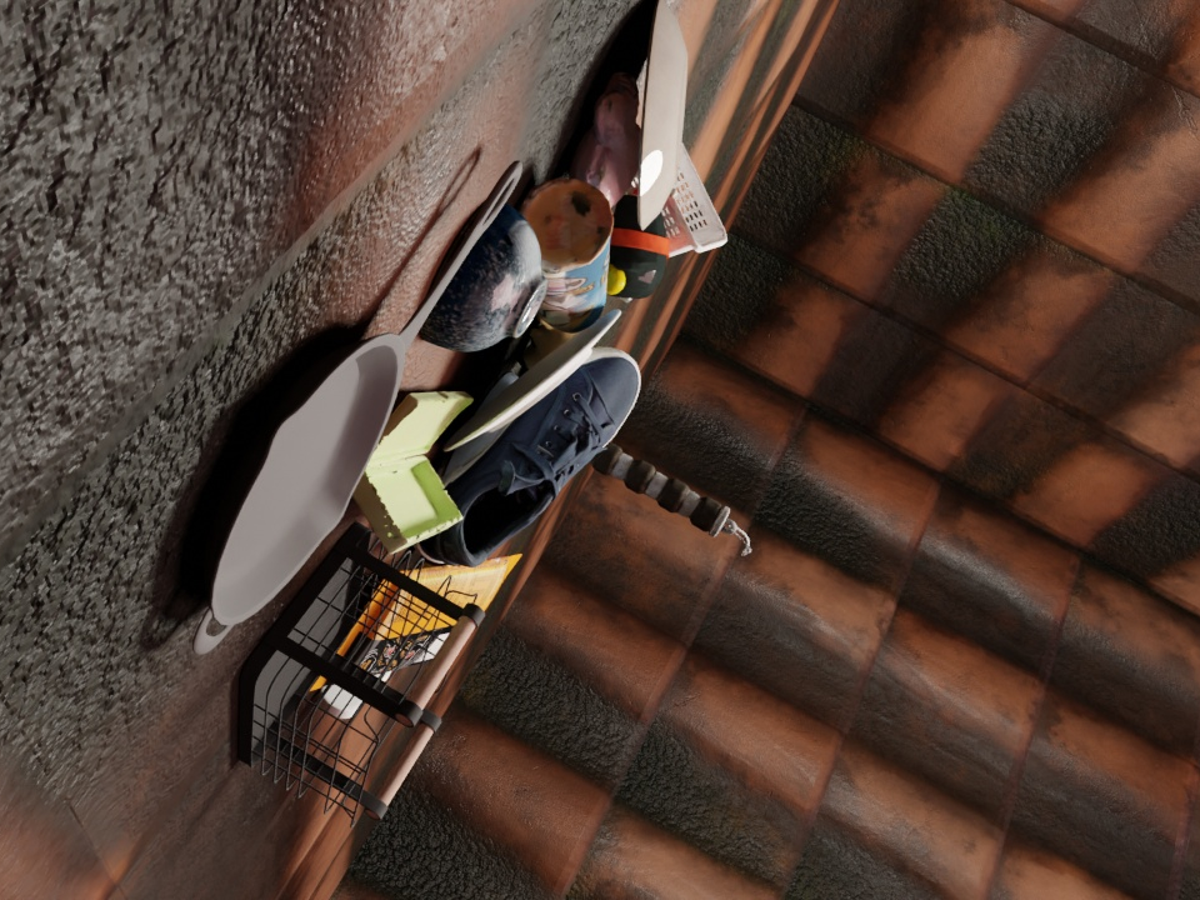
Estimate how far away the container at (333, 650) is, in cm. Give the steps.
Edge pixels: (416, 580), (287, 786)
Real size ≈ 20.3 cm
Size in the image = √((416 − 287)² + (786 − 580)²) = 243 px
Focal length ≈ 1150 px
Distance from the camera = focal length × real size ÷ size in the image = 1150 × 20.3 ÷ 243 = 96.1 cm
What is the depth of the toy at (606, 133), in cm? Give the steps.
Edge pixels: (632, 78), (588, 184)
Real size ≈ 9.4 cm
Size in the image = √((632 − 588)² + (184 − 78)²) = 115 px
Distance from the camera = focal length × real size ÷ size in the image = 1150 × 9.4 ÷ 115 = 94.0 cm
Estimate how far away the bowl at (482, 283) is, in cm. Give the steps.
Edge pixels: (522, 216), (436, 346)
Real size ≈ 11.1 cm
Size in the image = √((522 − 436)² + (346 − 216)²) = 156 px
Distance from the camera = focal length × real size ÷ size in the image = 1150 × 11.1 ÷ 156 = 81.8 cm
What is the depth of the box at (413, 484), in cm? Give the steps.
Edge pixels: (416, 392), (401, 551)
Real size ≈ 12.7 cm
Size in the image = √((416 − 401)² + (551 − 392)²) = 160 px
Distance from the camera = focal length × real size ÷ size in the image = 1150 × 12.7 ÷ 160 = 91.3 cm
